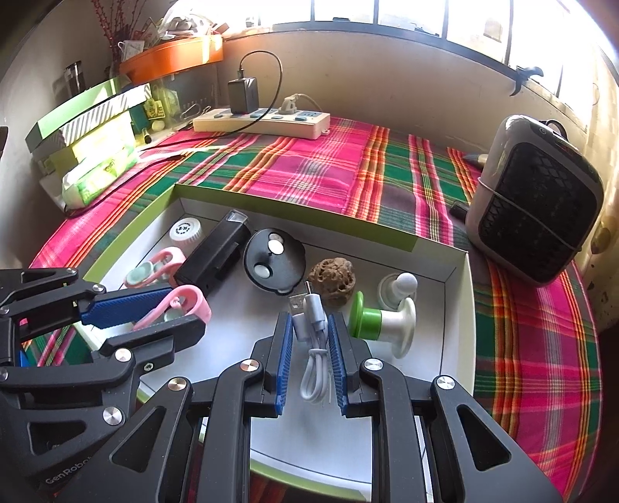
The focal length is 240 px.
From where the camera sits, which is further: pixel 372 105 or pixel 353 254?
pixel 372 105

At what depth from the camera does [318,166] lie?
10.22 inches

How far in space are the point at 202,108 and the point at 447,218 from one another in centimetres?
58.8

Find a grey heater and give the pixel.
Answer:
(536,209)

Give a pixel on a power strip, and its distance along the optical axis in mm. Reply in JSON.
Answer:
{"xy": [263, 122], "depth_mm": 324}

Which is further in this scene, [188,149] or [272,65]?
[272,65]

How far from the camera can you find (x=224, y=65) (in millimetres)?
421

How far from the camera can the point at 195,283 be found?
0.423 feet

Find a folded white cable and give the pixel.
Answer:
[314, 344]

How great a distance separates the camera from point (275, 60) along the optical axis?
40.0 cm

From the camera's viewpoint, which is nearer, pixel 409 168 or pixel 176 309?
pixel 176 309

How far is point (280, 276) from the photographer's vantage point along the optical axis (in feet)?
0.474

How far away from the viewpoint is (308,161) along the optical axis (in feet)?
0.861

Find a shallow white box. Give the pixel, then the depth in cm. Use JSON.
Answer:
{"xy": [460, 294], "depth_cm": 12.4}

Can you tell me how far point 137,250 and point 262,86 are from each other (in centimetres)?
50.0

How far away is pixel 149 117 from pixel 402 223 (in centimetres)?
63.6

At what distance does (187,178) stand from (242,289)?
0.185 metres

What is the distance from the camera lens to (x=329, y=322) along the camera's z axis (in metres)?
0.115

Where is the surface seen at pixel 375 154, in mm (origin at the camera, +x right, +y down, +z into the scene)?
(93, -143, 296)

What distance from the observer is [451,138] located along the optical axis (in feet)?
1.248

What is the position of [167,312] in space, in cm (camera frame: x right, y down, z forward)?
(-7.6, 2.9, 11.1)
